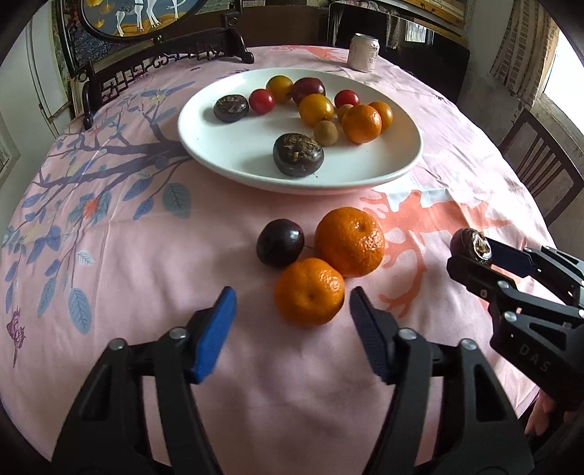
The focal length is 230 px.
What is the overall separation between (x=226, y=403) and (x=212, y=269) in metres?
0.09

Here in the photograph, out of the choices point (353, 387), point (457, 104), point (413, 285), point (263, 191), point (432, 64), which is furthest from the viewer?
point (457, 104)

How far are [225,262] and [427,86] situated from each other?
1.838 feet

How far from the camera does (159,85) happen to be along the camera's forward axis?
31.7 centimetres

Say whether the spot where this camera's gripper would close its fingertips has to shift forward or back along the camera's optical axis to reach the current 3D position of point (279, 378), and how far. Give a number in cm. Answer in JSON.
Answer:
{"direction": "back", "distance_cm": 2.4}

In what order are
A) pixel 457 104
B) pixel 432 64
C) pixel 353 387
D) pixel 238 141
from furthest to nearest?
pixel 457 104, pixel 432 64, pixel 238 141, pixel 353 387

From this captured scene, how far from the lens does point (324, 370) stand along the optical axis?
0.11 meters

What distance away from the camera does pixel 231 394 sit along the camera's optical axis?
98 mm

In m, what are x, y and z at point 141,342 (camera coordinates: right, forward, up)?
(-0.097, 0.107, -0.071)

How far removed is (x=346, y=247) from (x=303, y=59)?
0.49 m

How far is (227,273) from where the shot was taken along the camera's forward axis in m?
0.14

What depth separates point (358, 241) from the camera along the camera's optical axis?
0.12 metres

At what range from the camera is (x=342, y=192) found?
0.15m

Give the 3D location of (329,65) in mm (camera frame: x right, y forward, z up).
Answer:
(80, 381, 355)

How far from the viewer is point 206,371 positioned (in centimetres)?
6.4

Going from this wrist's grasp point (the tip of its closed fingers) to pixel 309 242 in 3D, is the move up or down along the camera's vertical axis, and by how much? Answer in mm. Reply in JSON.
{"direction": "up", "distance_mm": 28}

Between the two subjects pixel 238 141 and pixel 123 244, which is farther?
pixel 238 141

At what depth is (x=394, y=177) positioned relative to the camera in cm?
14.7

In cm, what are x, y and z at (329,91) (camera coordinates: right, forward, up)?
(5.2, 26.6, 19.5)

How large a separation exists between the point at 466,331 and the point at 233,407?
0.553 ft

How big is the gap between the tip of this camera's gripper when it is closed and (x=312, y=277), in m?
0.03

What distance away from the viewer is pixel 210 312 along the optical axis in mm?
87

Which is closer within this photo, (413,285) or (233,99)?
(413,285)

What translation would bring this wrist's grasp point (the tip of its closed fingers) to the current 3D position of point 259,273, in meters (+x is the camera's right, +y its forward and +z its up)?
(-0.020, 0.010, 0.009)

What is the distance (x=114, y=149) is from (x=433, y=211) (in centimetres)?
37.6

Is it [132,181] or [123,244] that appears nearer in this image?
[123,244]

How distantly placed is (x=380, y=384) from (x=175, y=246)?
0.540ft
